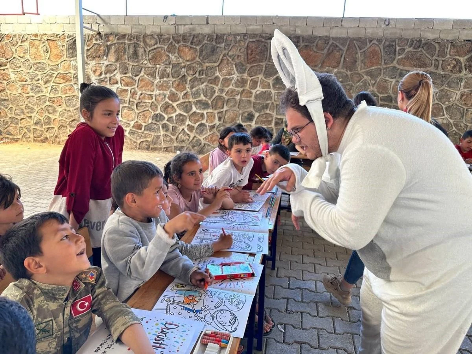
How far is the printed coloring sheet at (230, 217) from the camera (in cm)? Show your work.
Opposite edges: (207, 216), (261, 221)
True size ≈ 36.0 cm
Apparent size = sqrt((261 - 207)^2 + (221 - 216)^2) = 54 px
Focal length ≈ 330 px
Distance = focal length * true size / apparent size = 330 * 36.0 / 54 = 220.0 cm
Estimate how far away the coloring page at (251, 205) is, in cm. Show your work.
Opposite edges: (233, 208), (271, 192)
True size ≈ 32.2 cm
Apparent size = sqrt((271 - 233)^2 + (208 - 192)^2) = 41 px
Distance = focal length * true size / apparent size = 330 * 32.2 / 41 = 259.2 cm
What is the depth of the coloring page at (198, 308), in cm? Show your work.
Opposite edges: (160, 296), (248, 319)
True size ≈ 32.8 cm
Apparent size = sqrt((248 - 160)^2 + (319 - 296)^2) = 91 px
Distance = focal length * true size / apparent size = 330 * 32.8 / 91 = 118.9 cm
